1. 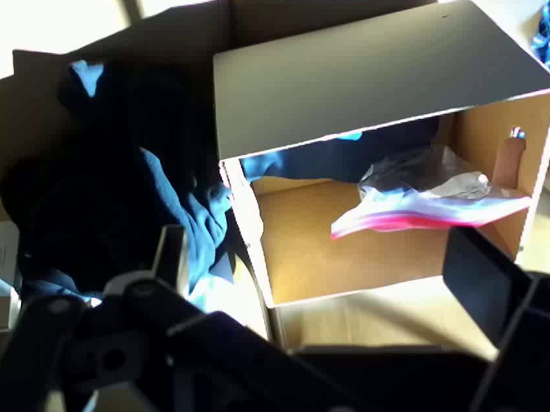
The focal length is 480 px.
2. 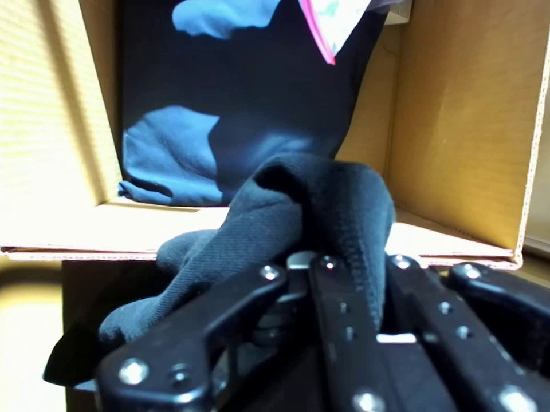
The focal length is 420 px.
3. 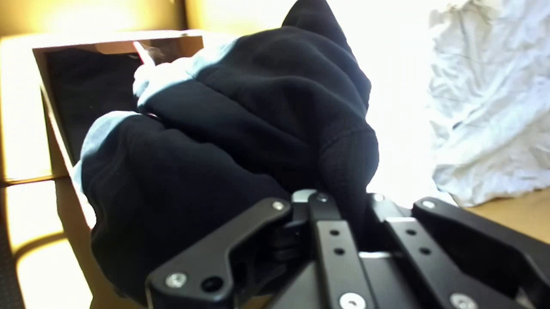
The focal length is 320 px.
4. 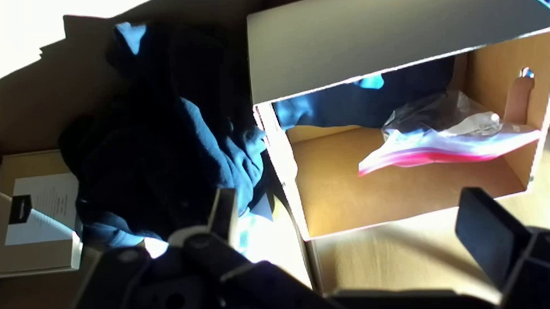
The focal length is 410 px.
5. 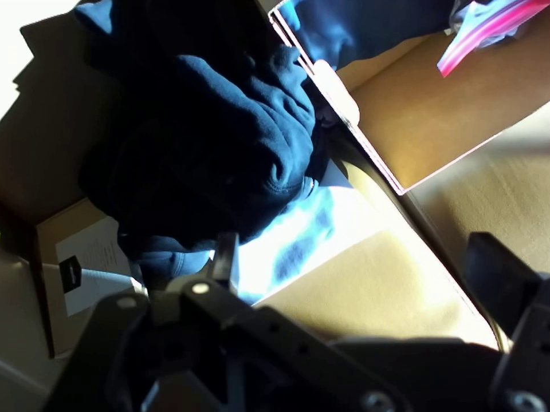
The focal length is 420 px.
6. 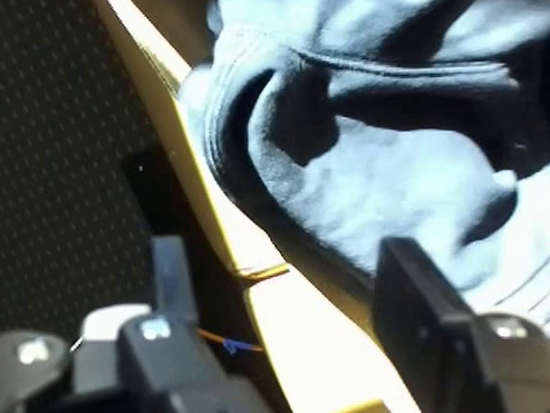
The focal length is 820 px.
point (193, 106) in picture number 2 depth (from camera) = 42.9 cm
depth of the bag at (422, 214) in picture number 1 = 68.7 cm
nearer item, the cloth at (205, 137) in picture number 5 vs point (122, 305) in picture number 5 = point (122, 305) in picture number 5
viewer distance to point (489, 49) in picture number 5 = 61.4 cm
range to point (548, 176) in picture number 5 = 53.4 cm
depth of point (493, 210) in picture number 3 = 135.4 cm
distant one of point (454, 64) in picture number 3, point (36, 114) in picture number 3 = point (454, 64) in picture number 3
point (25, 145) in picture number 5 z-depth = 63.6 cm
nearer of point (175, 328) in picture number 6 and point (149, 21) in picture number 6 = point (175, 328) in picture number 6
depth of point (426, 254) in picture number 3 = 8.9 cm
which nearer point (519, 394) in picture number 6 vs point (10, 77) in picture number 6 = point (519, 394) in picture number 6
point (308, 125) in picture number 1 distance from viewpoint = 56.3 cm
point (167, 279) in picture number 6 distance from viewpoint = 14.7 cm
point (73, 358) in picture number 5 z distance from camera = 8.9 cm
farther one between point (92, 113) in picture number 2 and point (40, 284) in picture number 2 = point (40, 284) in picture number 2
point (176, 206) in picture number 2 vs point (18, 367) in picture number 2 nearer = point (176, 206) in picture number 2
